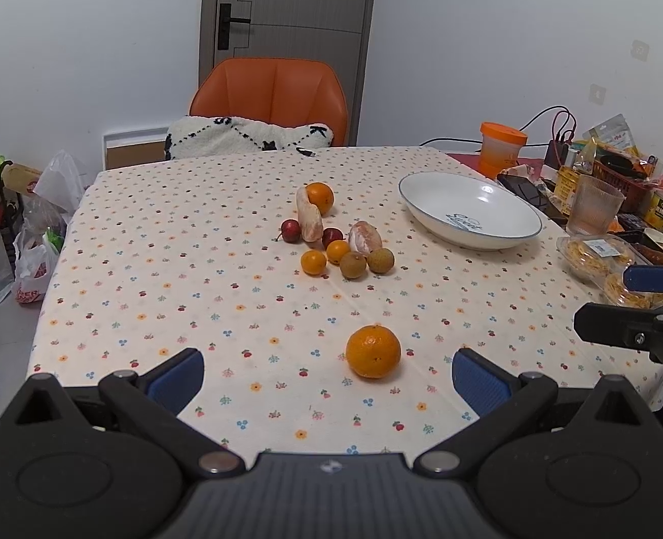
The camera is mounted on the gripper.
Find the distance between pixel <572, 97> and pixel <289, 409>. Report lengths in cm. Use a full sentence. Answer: The estimated distance from pixel <289, 409> to pixel <572, 97> is 116.6 cm.
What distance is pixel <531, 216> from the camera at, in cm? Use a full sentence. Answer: The camera depth at pixel <531, 216> is 48.8 cm.
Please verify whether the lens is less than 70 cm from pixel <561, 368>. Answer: Yes
